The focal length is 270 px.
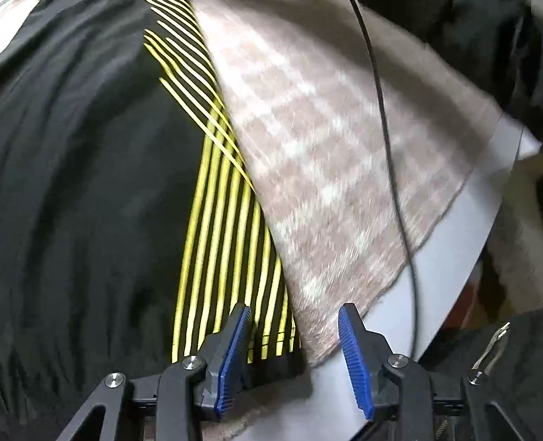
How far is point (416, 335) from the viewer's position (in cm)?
17.9

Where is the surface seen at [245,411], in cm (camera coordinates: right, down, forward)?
(-1.9, 11.7, 13.7)

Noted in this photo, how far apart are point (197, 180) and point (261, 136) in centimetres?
6.6

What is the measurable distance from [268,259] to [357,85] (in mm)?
202

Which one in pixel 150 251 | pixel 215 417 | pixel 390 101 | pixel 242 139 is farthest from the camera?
pixel 390 101

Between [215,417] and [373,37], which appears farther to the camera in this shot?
[373,37]

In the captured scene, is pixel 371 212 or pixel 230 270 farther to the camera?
pixel 371 212

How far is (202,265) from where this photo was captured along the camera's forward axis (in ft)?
0.461

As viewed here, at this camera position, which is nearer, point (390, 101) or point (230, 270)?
point (230, 270)

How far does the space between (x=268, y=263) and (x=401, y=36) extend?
16.26 inches

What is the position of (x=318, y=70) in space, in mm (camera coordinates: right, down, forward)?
(43, -147, 233)

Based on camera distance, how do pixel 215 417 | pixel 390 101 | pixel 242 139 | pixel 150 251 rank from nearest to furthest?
pixel 215 417
pixel 150 251
pixel 242 139
pixel 390 101

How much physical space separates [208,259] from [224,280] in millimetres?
14

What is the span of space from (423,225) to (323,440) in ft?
0.641

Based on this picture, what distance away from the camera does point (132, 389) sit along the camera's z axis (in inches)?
2.52

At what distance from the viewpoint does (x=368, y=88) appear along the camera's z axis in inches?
9.59

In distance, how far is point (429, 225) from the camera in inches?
8.42

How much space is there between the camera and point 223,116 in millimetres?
172

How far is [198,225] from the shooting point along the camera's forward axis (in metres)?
0.146

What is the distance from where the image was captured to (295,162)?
194 mm

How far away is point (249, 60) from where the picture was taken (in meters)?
0.215

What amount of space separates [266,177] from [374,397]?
15.0 cm

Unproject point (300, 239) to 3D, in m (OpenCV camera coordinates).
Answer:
(0.019, 0.012, 0.177)
